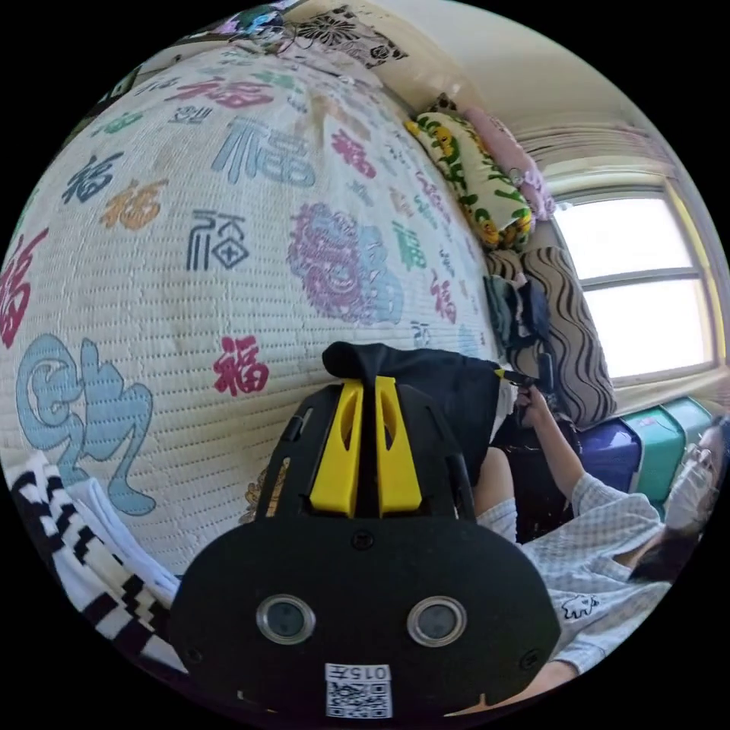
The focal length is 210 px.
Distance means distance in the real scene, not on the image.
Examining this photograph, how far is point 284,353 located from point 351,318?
0.127 m

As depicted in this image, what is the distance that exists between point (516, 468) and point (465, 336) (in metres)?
0.973

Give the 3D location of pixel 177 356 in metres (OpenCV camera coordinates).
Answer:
(-0.188, -0.018, 0.160)

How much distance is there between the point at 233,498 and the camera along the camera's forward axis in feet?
0.608

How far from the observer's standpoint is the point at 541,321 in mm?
1010

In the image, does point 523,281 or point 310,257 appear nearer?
point 310,257

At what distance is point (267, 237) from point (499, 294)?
1293 millimetres

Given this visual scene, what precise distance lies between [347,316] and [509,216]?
1.473 m

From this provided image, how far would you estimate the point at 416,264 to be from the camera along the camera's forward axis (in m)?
0.496

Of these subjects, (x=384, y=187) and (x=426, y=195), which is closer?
(x=384, y=187)

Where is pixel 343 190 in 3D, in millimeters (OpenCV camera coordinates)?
(-51, -377, 343)

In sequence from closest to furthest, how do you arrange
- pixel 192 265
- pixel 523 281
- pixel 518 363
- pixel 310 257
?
pixel 192 265, pixel 310 257, pixel 523 281, pixel 518 363

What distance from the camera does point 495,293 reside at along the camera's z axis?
3.606ft

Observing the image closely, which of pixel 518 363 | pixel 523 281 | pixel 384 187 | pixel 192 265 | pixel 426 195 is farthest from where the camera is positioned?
pixel 518 363

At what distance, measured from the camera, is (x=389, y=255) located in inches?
16.56

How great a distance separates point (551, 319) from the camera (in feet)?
3.854

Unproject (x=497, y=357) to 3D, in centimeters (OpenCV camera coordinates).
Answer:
(73.6, -9.7, 109.0)

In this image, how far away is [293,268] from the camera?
0.851 feet

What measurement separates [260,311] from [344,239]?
0.211m

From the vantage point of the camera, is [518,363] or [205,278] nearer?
[205,278]

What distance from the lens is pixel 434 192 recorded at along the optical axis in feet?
2.509

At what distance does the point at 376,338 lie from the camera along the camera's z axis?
36.8 cm

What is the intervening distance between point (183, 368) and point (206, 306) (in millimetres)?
68
